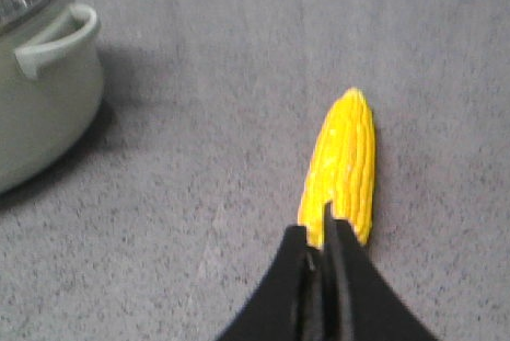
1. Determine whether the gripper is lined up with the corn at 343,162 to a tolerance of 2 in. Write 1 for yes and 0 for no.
0
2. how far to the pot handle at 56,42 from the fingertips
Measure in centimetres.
Looks like 33.3 cm.
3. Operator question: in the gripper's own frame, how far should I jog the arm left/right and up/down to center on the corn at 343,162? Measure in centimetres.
Go 1.9 cm right and 9.7 cm down.
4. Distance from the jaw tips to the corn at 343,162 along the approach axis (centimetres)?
Around 25.4 cm forward.
